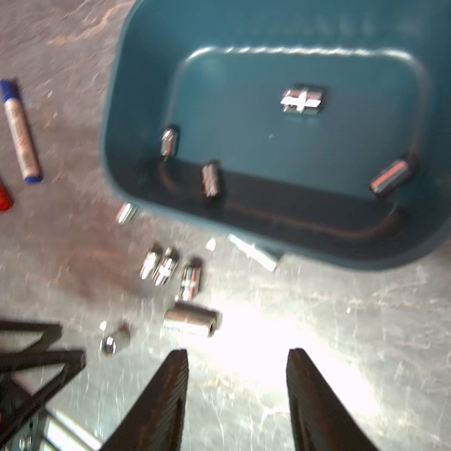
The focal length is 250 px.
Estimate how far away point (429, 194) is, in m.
0.16
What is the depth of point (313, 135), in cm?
20.7
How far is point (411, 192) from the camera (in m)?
0.18
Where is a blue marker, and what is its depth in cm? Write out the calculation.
Location: (13, 105)
Opposite edges: (5, 79), (34, 184)
Span in pixels = sqrt((34 - 5)^2 + (184 - 79)^2) = 109 px
Physical span: about 14.6 cm
Depth = focal length * physical span / span in pixels = 250 * 14.6 / 109 = 33.5 cm
